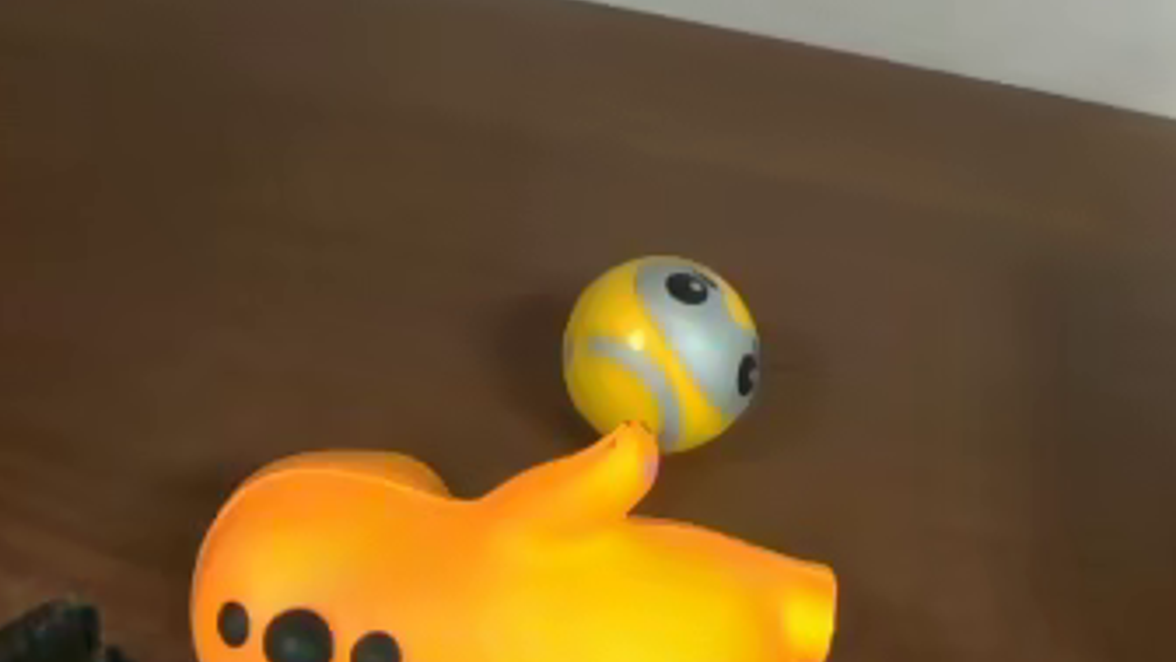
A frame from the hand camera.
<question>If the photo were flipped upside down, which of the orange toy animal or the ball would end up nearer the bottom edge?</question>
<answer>the ball</answer>
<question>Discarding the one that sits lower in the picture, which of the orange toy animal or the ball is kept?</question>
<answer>the ball</answer>
